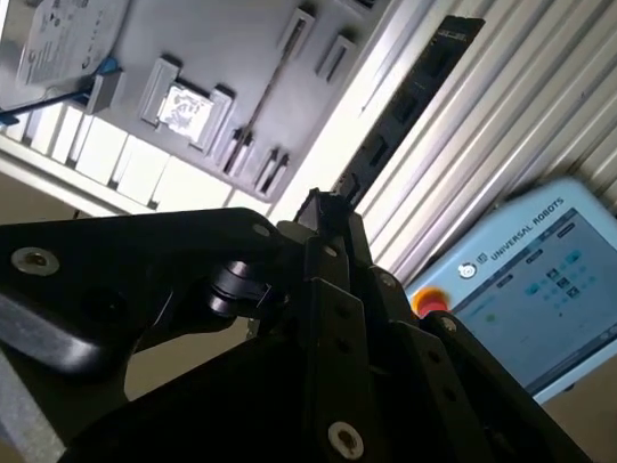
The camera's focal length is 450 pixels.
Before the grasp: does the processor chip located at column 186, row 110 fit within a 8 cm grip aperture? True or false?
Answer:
true
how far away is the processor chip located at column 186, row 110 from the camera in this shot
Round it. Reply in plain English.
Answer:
The depth of the processor chip located at column 186, row 110 is 37 cm.
